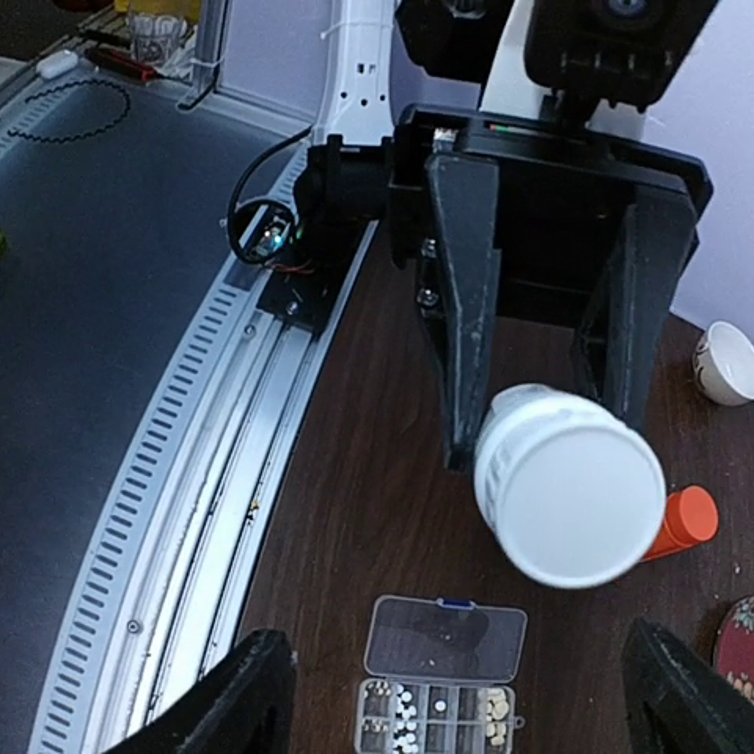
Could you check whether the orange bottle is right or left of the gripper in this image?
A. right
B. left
A
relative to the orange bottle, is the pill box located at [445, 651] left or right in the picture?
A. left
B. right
A
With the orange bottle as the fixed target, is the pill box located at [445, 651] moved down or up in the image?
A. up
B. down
A
